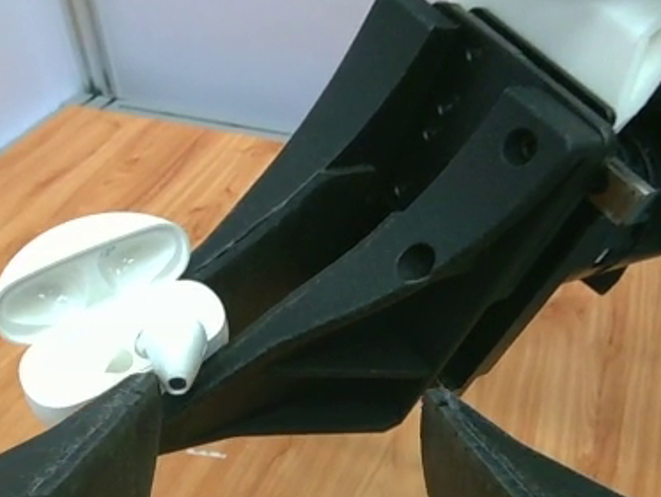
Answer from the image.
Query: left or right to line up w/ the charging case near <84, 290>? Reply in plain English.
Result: Left, no doubt.
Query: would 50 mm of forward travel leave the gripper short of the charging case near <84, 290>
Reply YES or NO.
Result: NO
